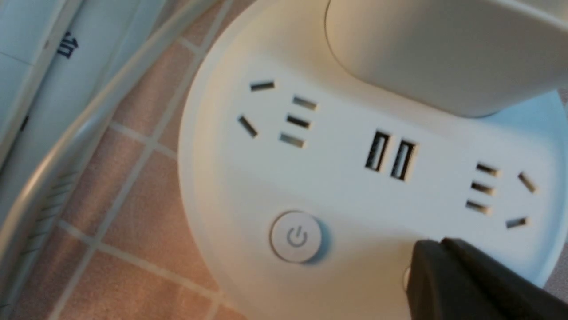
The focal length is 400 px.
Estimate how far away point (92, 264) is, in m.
0.136
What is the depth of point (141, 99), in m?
0.142
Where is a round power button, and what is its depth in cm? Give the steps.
Position in the image: (297, 236)
Endpoints: (294, 263), (298, 211)
Apparent span = √((298 − 294)² + (263 − 211)²) = 52 px
Physical span ≈ 1.5 cm
Depth = focal length × physical span / apparent span = 400 × 1.5 / 52 = 11.5 cm
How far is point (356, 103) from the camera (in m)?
0.122
